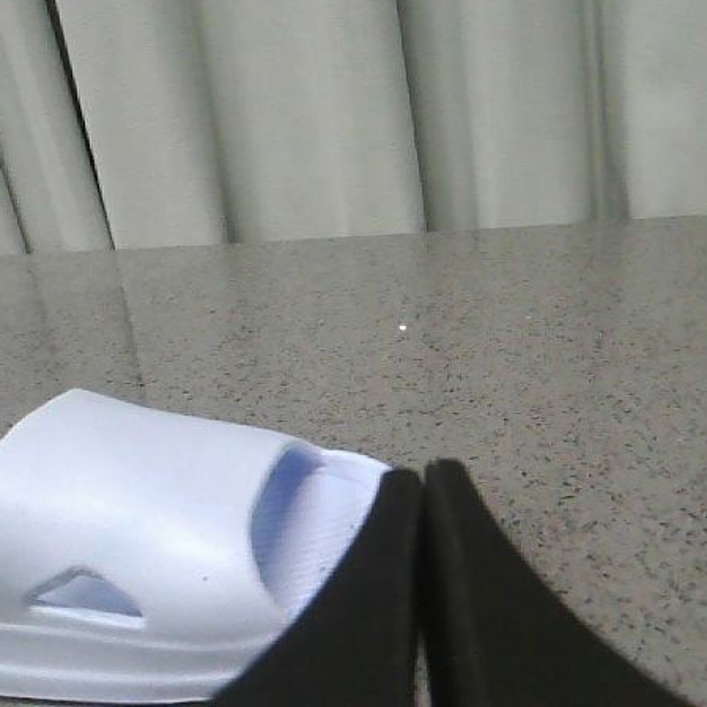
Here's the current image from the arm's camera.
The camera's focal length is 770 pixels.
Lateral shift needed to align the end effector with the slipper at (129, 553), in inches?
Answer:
Left 3.0in
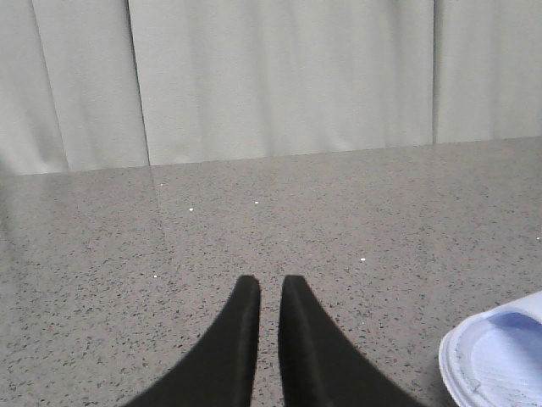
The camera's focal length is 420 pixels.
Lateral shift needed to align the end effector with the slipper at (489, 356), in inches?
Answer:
Right 4.2in
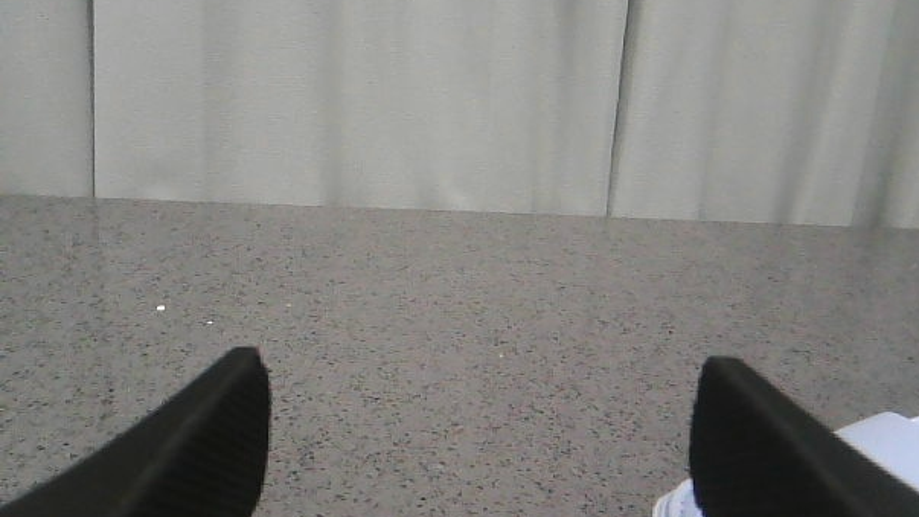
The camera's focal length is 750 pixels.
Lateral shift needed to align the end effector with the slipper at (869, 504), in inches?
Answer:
Right 1.5in
